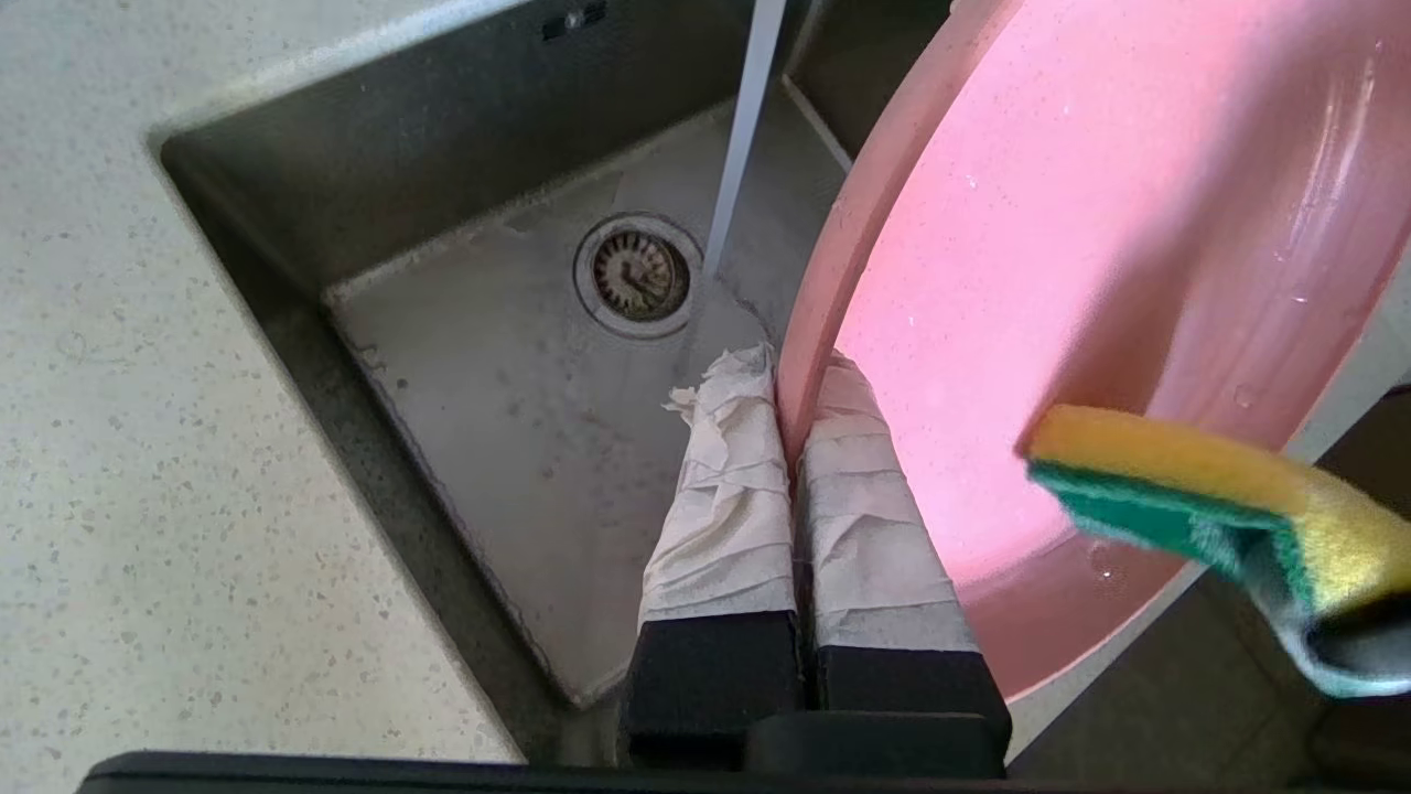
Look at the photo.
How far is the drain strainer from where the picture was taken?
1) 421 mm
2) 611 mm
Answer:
2
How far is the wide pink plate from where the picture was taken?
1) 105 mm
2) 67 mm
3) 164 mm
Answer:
3
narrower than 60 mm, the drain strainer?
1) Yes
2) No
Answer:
2
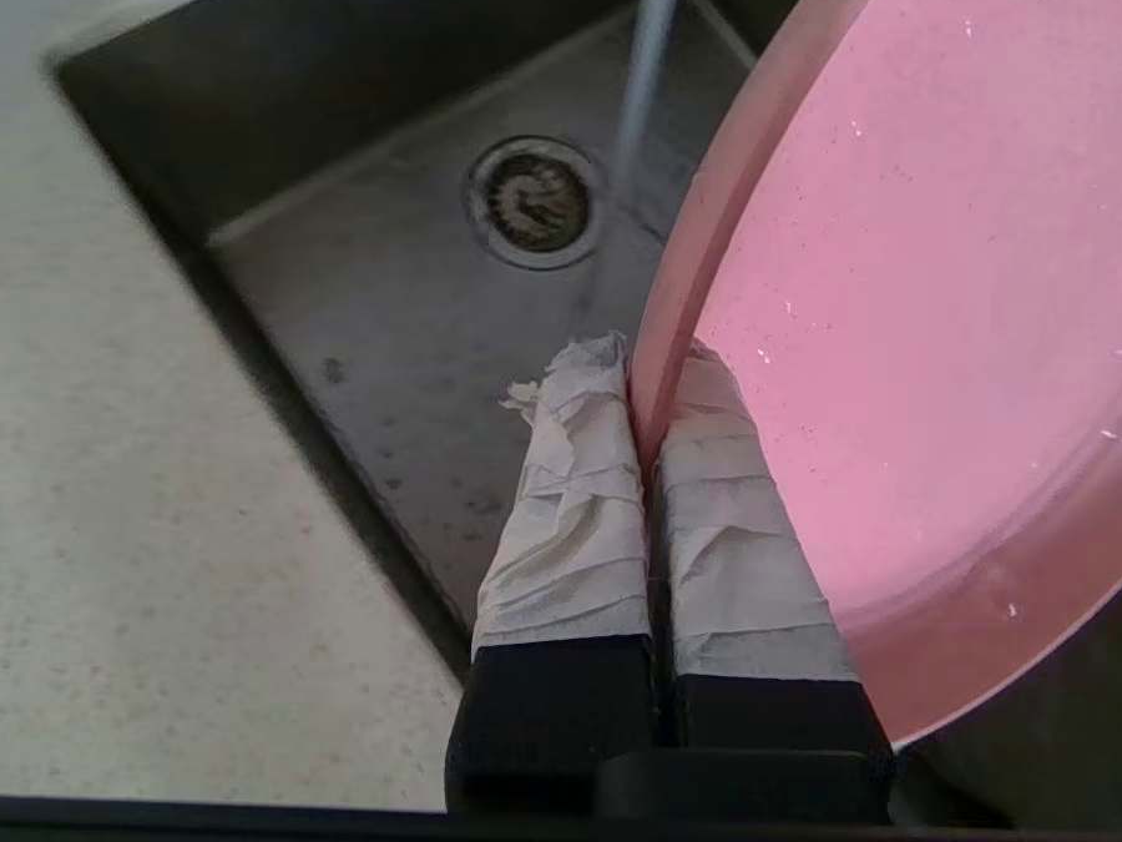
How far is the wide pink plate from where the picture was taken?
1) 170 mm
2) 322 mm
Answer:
1
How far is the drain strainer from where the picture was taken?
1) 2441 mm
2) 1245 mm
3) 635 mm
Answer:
3
